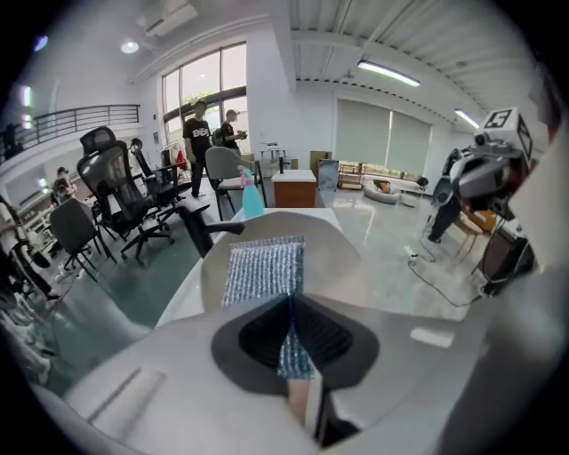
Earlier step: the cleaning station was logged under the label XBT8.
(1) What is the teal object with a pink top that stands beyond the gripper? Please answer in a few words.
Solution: A spray bottle
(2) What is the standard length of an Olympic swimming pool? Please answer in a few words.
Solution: 50 metres
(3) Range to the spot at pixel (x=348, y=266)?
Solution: approximately 0.26 m
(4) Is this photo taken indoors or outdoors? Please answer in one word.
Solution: Indoors
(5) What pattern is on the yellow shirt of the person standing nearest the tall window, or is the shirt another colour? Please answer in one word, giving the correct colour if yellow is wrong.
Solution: Black
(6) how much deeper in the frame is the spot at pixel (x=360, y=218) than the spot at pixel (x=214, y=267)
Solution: approximately 1.96 m
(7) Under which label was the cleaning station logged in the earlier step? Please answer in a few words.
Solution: The label XBT8
